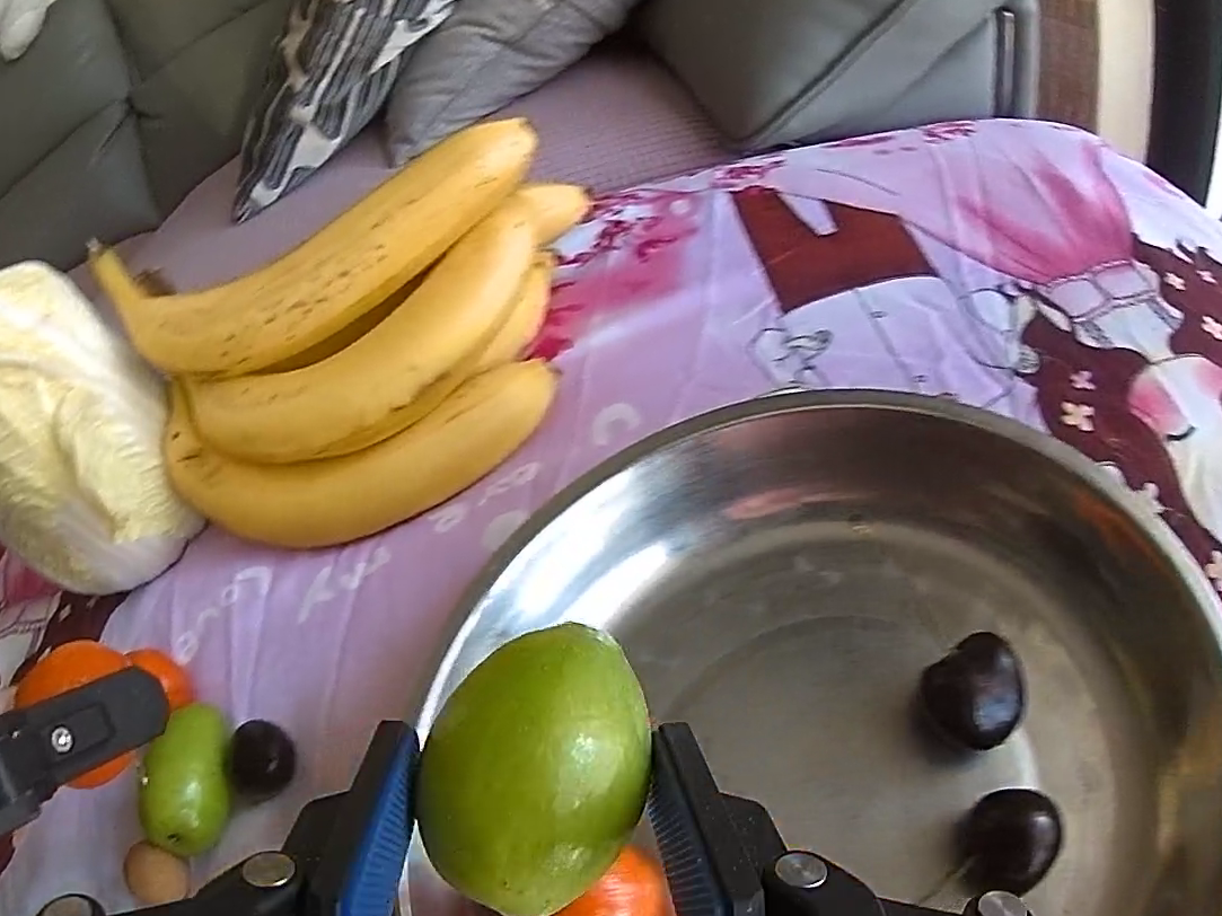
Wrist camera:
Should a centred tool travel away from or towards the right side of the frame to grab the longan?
away from
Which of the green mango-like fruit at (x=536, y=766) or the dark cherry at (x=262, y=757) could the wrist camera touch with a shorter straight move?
the green mango-like fruit
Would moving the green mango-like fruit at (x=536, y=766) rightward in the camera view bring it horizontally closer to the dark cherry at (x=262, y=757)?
no
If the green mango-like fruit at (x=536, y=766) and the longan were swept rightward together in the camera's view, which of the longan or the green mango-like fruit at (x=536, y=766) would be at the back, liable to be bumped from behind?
the longan
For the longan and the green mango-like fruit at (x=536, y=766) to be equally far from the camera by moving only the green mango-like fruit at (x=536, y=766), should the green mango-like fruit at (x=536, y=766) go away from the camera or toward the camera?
away from the camera
